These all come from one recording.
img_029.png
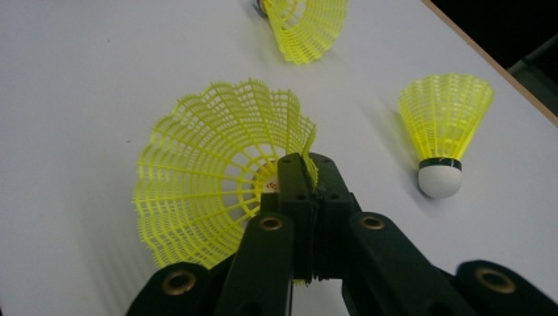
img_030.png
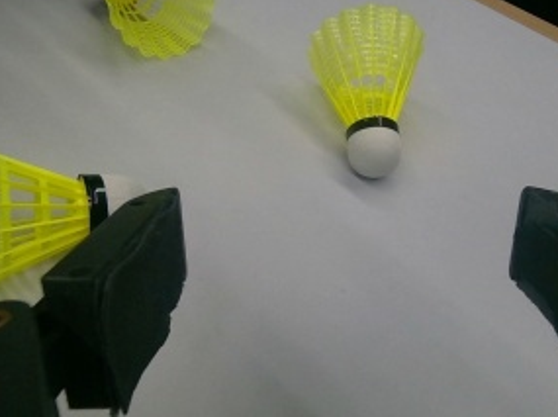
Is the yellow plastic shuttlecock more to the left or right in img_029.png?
Right
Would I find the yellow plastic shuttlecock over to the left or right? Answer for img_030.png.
Right
